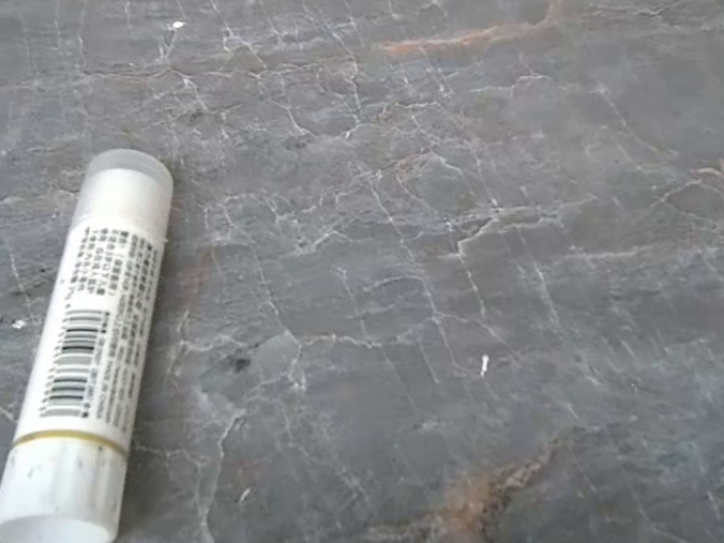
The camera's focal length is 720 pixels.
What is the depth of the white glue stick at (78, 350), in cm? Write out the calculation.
True size ~ 2.5 cm
Edge pixels: (38, 340), (144, 368)
Apparent size = sqrt((144 - 38)**2 + (368 - 340)**2) = 110 px
Depth = focal length * true size / apparent size = 720 * 2.5 / 110 = 16.4 cm
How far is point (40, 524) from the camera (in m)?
0.153
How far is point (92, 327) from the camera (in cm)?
17.4
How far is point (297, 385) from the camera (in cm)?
19.5
